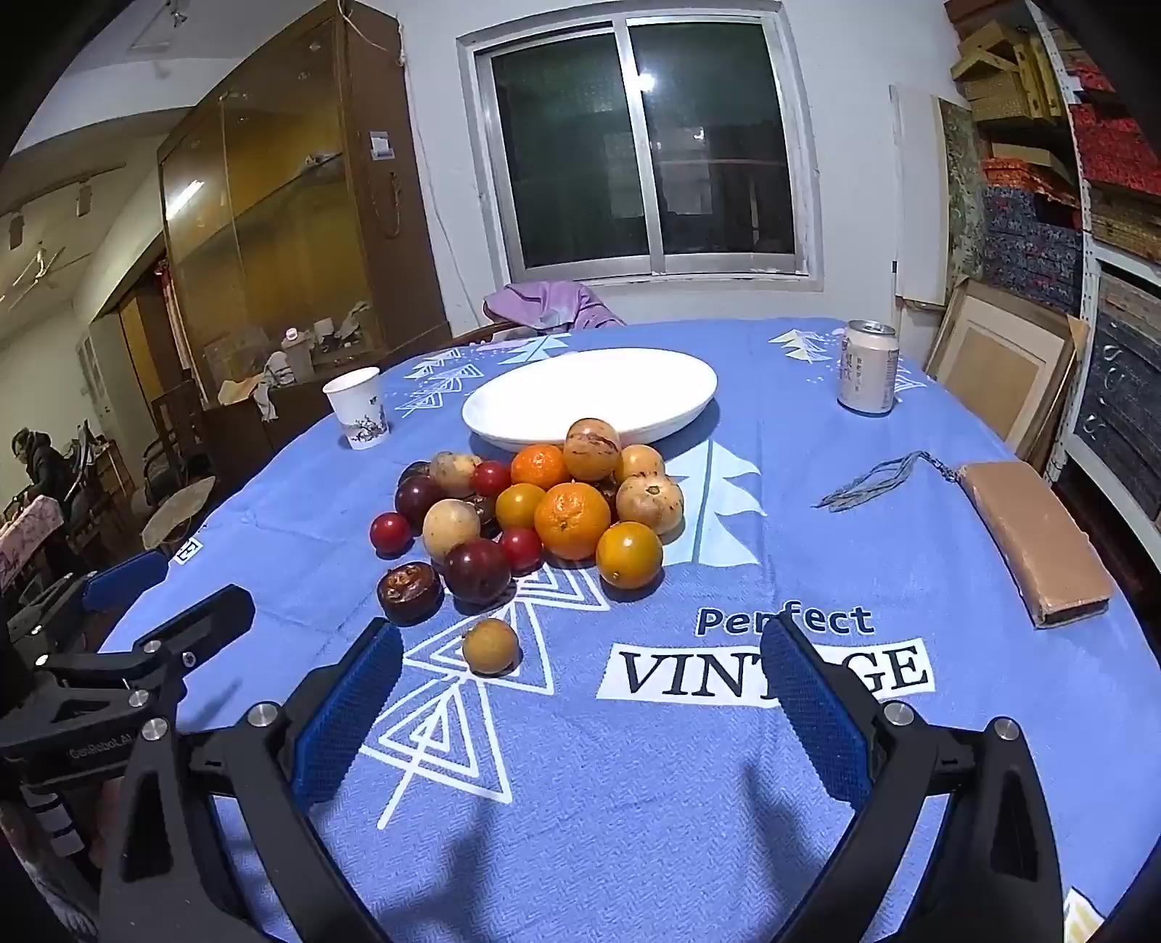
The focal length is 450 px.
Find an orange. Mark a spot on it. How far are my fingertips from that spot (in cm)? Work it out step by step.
Where the fingertips would meet: pixel (587, 618), depth: about 12.9 cm
Orange: pixel (574, 515), depth: about 26.4 cm
Forward = object depth - fingertip depth = 26.4 - 12.9 = 13.5 cm
Right of the fingertips: about -0.7 cm
Down from the fingertips: about -2.5 cm
Straight-line distance = sqrt(forward^2 + right^2 + down^2) = sqrt(13.5^2 + (-0.7)^2 + (-2.5)^2) = 13.7 cm
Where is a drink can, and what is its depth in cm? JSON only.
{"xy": [868, 365], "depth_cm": 36.5}
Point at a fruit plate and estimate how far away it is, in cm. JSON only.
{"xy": [643, 391], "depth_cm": 48.4}
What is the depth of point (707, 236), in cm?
137.5
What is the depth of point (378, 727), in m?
0.188
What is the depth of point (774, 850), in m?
0.117
